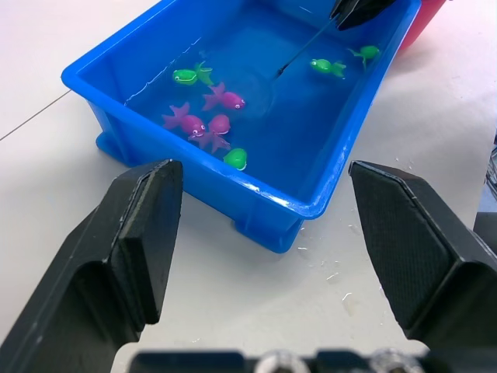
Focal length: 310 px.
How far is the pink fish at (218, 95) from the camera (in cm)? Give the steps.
Real span ≈ 3.2 cm
Endpoints: (203, 96), (237, 95)
Span in the image = √((237 − 203)² + (96 − 95)²) = 34 px
Depth = focal length × real span ÷ span in the image = 310 × 3.2 ÷ 34 = 29.2 cm
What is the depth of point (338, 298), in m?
0.234
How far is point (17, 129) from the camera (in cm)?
27.8
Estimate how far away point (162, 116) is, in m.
0.276
